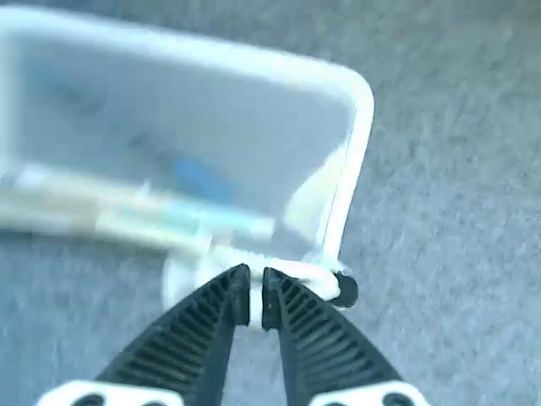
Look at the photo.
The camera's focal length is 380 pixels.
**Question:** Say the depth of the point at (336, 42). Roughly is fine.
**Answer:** Close to 27 centimetres.

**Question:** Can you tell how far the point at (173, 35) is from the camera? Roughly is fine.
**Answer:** 25 centimetres, roughly.

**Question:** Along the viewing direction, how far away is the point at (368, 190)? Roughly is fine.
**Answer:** About 26 centimetres from the camera.

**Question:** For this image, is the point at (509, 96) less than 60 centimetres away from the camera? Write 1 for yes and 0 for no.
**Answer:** 1

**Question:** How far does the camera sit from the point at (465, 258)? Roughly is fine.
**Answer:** It's about 27 centimetres away.

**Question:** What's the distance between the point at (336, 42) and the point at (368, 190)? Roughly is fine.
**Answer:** Estimated: 11 centimetres.

